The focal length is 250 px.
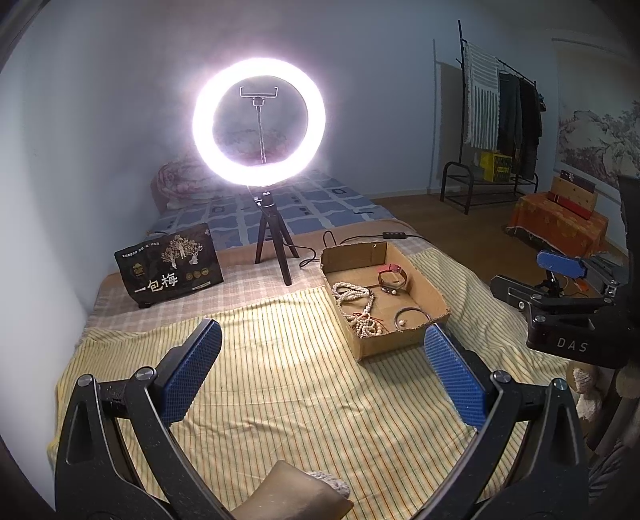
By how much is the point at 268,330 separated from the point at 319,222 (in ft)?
1.68

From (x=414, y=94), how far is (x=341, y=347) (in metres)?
2.13

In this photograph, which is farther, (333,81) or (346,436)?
(333,81)

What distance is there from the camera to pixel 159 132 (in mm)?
1098

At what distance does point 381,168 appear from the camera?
1944 mm

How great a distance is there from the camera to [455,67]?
1605 millimetres

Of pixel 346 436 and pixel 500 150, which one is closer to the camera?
pixel 346 436

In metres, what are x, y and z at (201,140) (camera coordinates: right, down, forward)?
(-0.218, -0.206, 0.381)

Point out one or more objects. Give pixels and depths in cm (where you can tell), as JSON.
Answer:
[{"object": "black snack bag", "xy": [170, 266], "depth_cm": 47.2}, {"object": "red-strapped watch", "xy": [394, 276]}, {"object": "shallow cardboard box", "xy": [434, 308], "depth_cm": 39.8}, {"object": "black tripod", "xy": [260, 124], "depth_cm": 41.8}, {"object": "thin metal bangle", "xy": [412, 316]}]

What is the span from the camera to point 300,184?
1349 millimetres

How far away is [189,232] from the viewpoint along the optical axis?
473mm

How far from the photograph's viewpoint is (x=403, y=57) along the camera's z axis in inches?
58.37

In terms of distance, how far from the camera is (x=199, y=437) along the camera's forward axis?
0.23m

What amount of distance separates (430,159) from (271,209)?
2036 millimetres

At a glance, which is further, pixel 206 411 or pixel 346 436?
pixel 206 411

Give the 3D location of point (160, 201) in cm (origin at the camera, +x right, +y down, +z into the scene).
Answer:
(-82.4, -26.3, 105.6)

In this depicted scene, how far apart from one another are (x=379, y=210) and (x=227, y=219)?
599 millimetres

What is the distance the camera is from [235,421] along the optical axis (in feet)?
0.87
